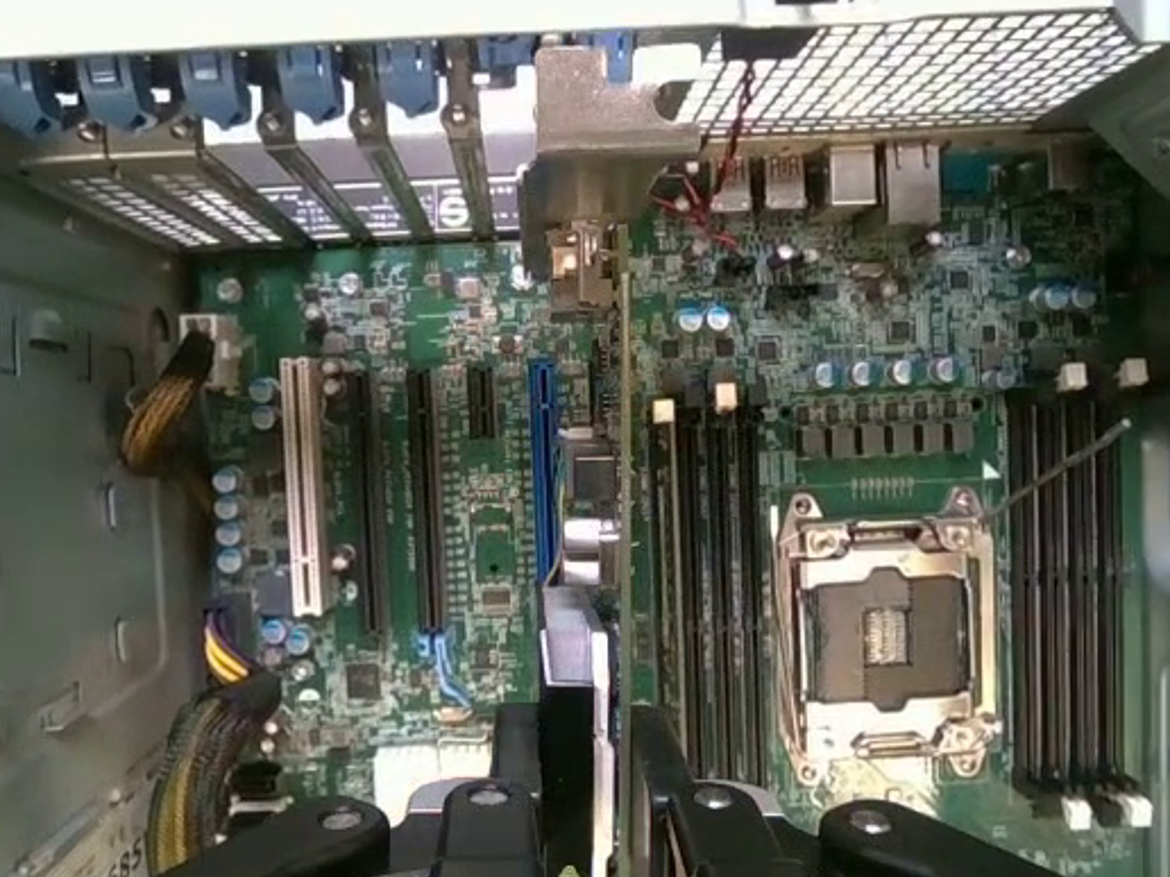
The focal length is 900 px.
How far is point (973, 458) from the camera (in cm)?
30.5
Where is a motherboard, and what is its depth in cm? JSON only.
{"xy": [871, 461], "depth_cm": 30.5}
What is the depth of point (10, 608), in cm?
20.1
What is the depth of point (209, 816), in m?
0.234
